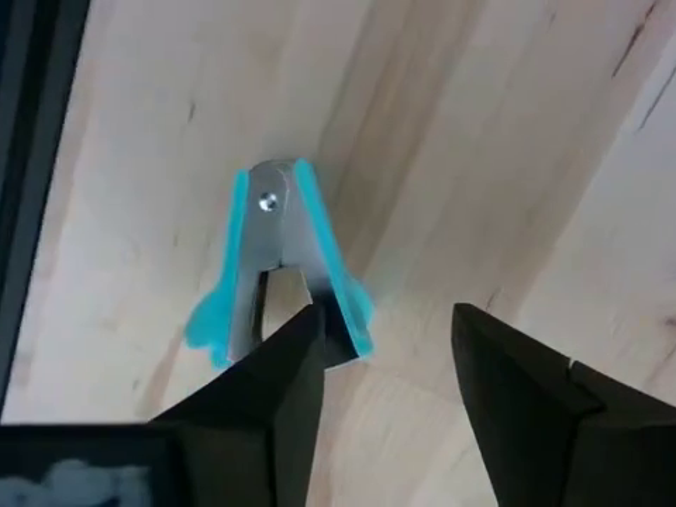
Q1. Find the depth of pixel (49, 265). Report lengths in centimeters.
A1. 15.1 cm.

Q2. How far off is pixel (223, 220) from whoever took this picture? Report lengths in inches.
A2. 5.4 in.

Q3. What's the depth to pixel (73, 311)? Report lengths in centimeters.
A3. 15.4 cm.

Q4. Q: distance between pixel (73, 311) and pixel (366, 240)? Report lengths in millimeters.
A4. 100 mm.

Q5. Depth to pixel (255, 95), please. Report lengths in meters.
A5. 0.127 m.

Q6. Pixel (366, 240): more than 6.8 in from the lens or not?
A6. No.

